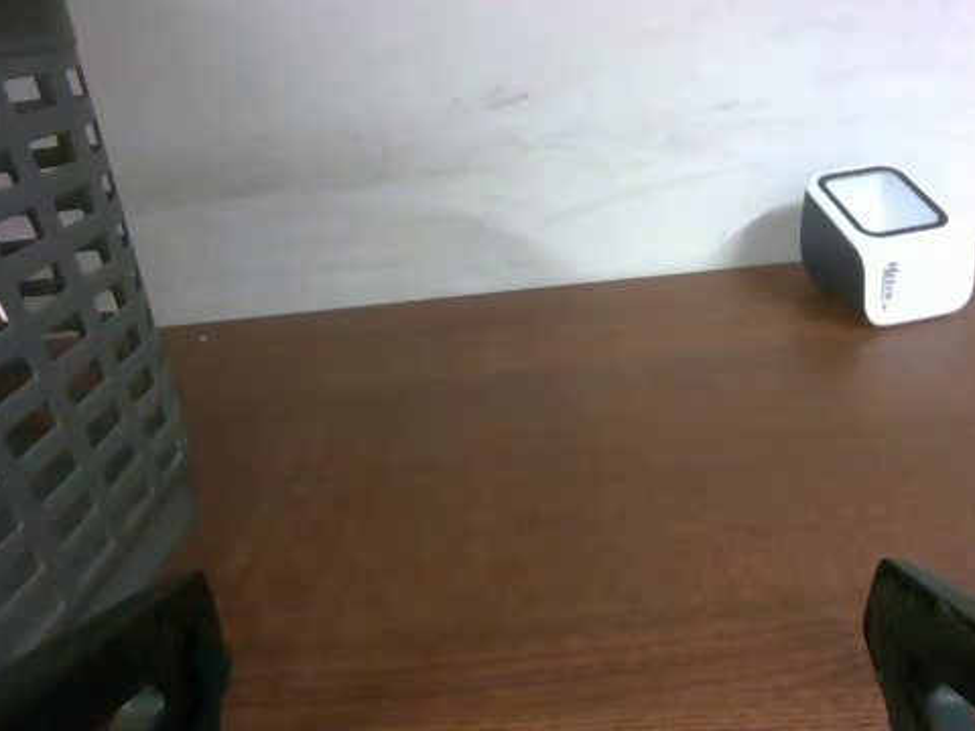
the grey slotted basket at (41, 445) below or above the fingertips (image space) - above
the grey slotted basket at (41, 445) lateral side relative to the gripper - left
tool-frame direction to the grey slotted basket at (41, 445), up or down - down
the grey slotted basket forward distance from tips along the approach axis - 15 centimeters
